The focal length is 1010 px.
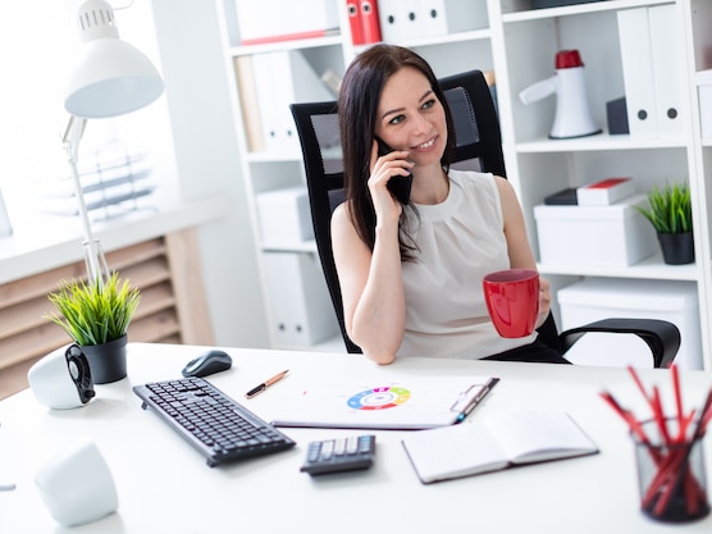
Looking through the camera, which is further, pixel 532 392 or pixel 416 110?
pixel 416 110

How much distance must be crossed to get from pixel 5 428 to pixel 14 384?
1.33m

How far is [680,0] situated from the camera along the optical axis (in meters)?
2.55

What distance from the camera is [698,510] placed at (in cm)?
113

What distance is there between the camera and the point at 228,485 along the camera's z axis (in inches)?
55.6

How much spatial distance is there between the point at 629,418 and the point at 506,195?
1084 mm

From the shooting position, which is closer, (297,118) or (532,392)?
(532,392)

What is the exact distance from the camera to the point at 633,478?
125cm

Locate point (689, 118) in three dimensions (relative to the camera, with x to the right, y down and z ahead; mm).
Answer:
(871, -388, 2633)

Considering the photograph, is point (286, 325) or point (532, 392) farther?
point (286, 325)

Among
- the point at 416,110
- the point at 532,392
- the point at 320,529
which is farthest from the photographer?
the point at 416,110

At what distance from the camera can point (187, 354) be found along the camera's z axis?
6.80 feet

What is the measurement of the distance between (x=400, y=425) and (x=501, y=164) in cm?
91

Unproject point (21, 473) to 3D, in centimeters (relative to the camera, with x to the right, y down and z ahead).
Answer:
(-53, 33, 161)

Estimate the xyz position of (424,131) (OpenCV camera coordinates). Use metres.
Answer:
(0.13, -0.26, 1.95)

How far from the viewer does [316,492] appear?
1350 mm

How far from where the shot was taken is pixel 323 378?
5.87ft

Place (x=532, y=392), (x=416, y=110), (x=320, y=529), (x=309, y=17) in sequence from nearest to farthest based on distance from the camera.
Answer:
(x=320, y=529) → (x=532, y=392) → (x=416, y=110) → (x=309, y=17)

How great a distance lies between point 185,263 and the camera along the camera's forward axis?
3.57 meters

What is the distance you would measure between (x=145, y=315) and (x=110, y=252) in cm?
27

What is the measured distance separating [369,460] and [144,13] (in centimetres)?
248

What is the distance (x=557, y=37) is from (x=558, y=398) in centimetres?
186

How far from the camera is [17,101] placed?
3391 millimetres
